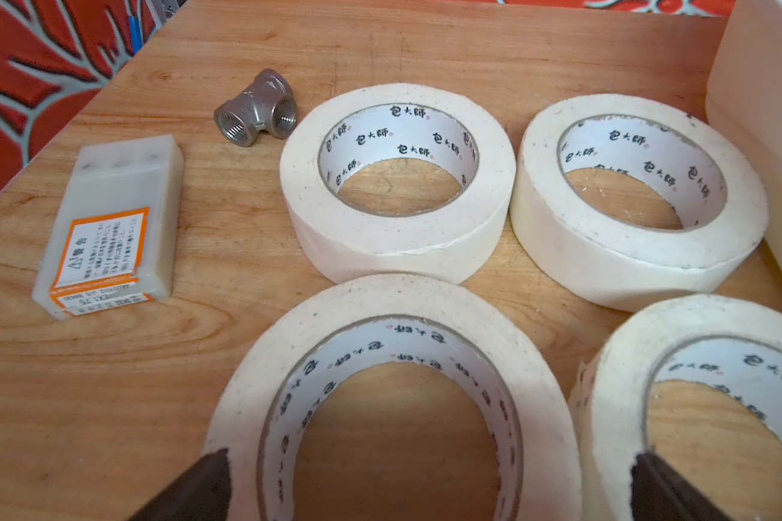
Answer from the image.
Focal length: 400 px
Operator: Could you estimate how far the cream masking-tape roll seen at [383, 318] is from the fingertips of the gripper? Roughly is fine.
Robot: 6 cm
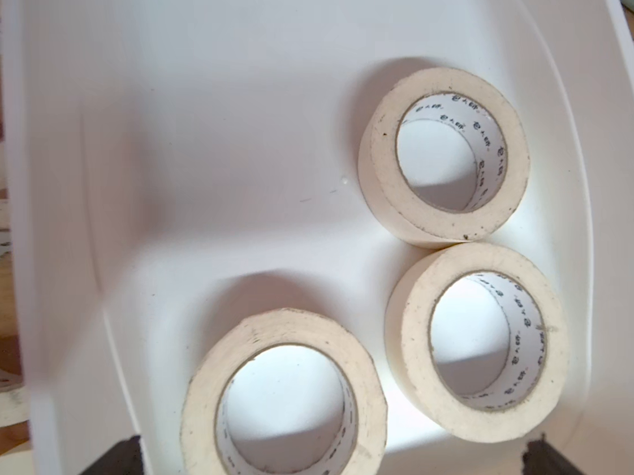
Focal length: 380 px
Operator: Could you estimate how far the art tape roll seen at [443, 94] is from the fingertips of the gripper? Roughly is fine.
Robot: 24 cm
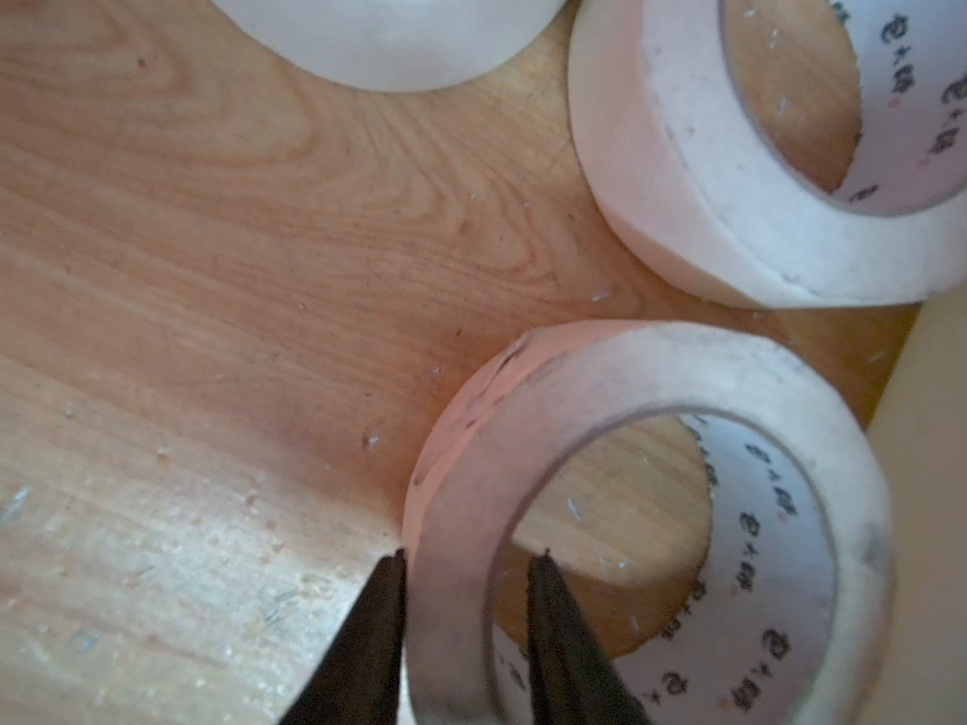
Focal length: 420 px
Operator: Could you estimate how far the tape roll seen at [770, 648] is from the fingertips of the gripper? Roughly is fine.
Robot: 8 cm
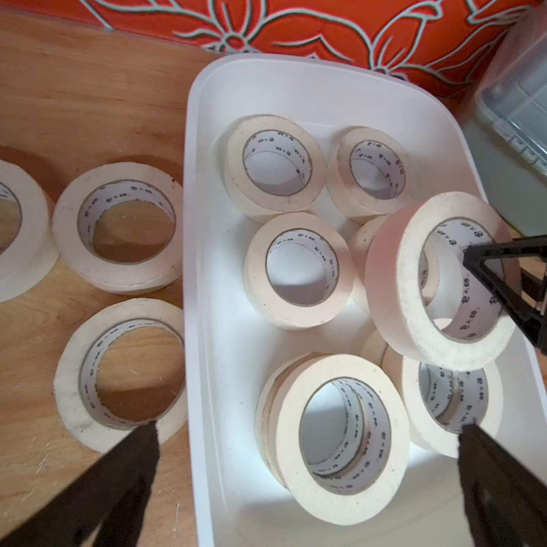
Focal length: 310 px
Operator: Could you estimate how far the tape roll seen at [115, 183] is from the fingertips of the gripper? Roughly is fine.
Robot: 29 cm
